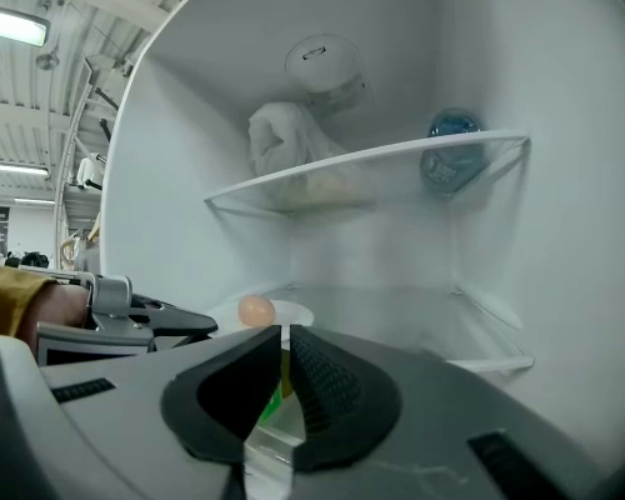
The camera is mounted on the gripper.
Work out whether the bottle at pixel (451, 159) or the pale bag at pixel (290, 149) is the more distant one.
The pale bag
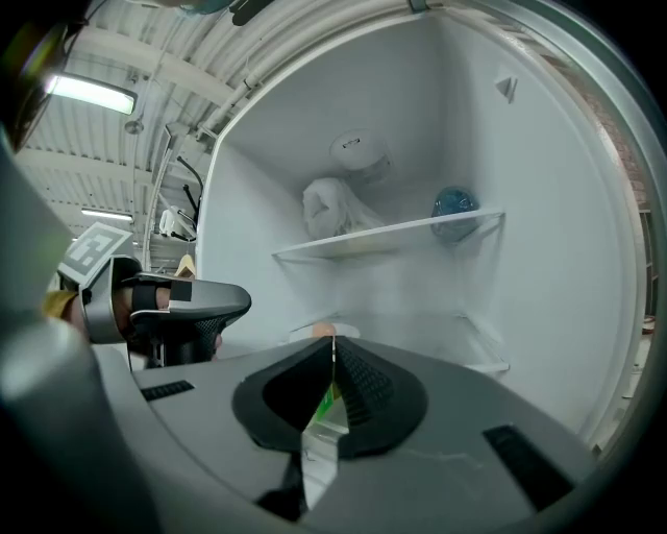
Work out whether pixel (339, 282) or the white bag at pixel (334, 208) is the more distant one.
Pixel (339, 282)
